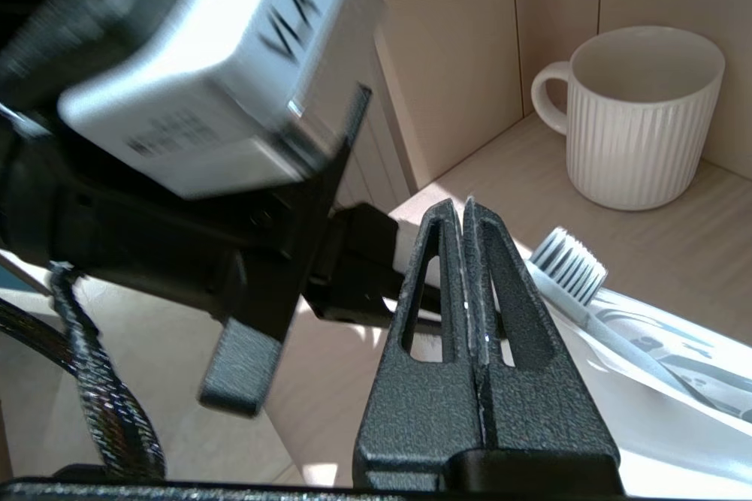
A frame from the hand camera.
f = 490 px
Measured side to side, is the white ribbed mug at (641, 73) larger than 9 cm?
yes
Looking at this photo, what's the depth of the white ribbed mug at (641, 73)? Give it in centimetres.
33.2 cm
